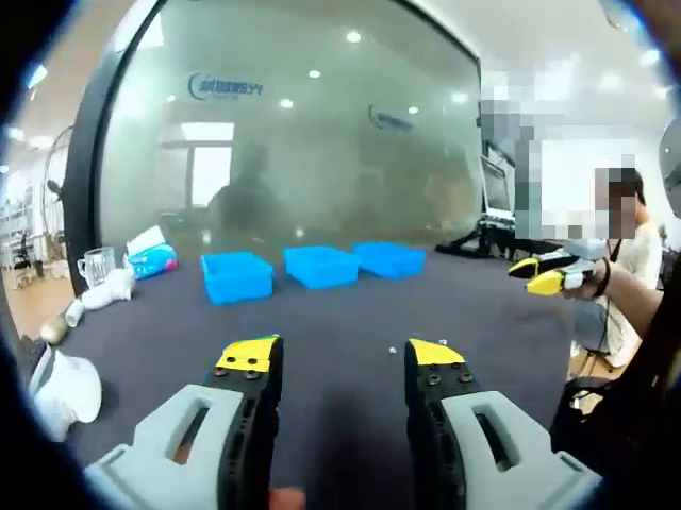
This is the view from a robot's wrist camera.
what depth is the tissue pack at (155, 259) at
I'd say 38.4 centimeters.
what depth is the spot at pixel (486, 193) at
I'd say 74.7 centimeters.
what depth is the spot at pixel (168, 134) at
I'd say 41.8 centimeters.
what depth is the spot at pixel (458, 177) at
I'd say 109.3 centimeters.
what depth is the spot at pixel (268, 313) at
I'd say 30.9 centimeters.
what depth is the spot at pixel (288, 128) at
I'd say 60.7 centimeters.
